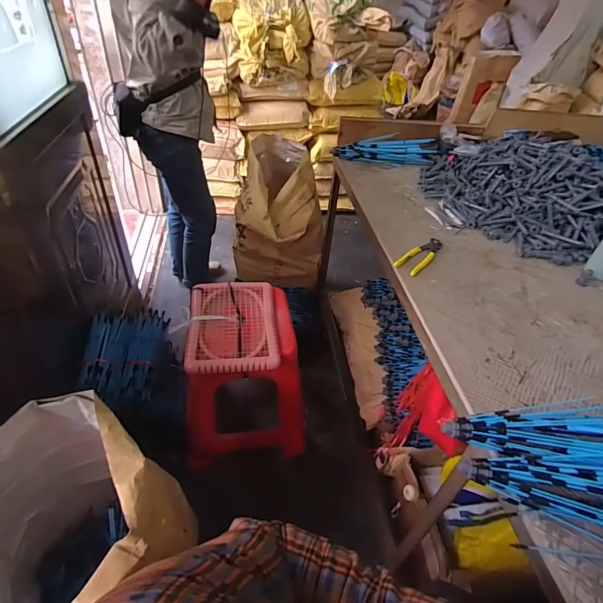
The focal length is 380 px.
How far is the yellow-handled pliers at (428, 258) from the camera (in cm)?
86.3
